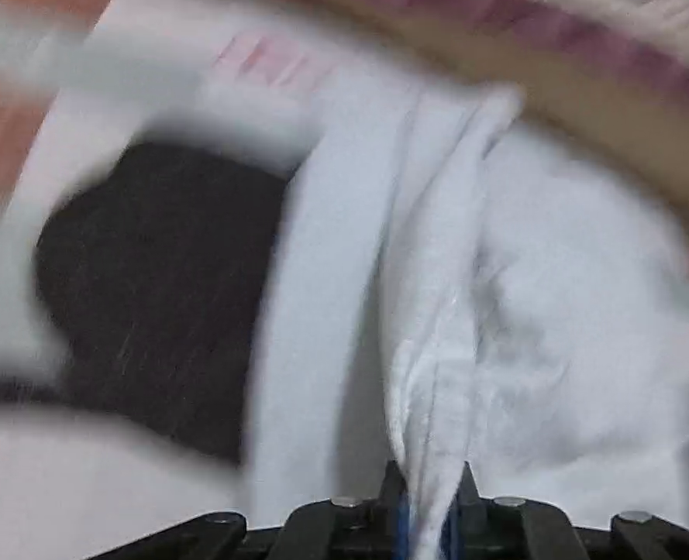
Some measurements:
Input: Give me the depth of the point at column 235, row 104. In cm, please.
Output: 30
Input: Give me the depth of the point at column 616, row 42. In cm, please.
Output: 42
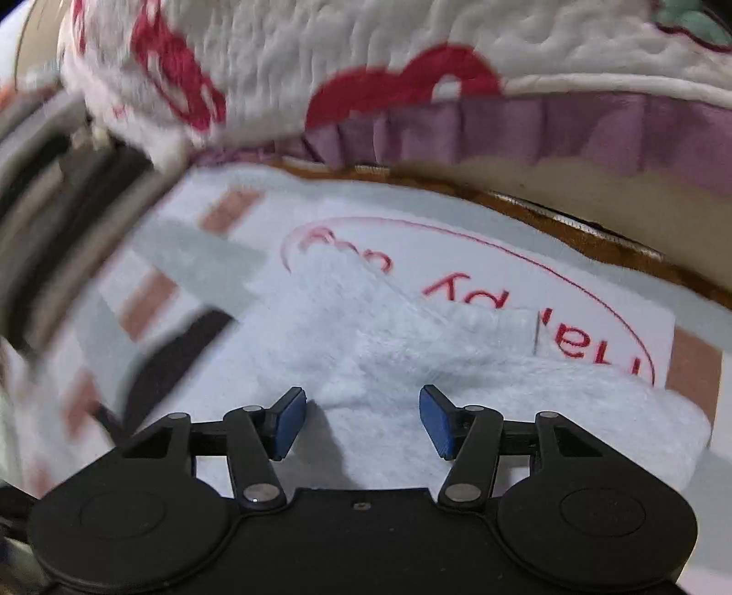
Input: Give me the depth of the point at column 512, row 151. In cm, please.
Output: 20
Input: Give me the depth of the point at column 169, row 111. In cm, please.
Output: 43
